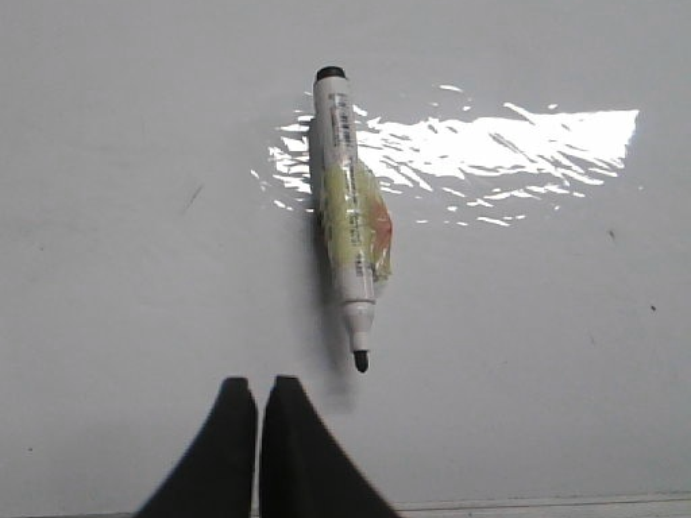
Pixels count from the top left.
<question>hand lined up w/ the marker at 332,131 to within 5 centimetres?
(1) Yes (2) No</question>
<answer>1</answer>
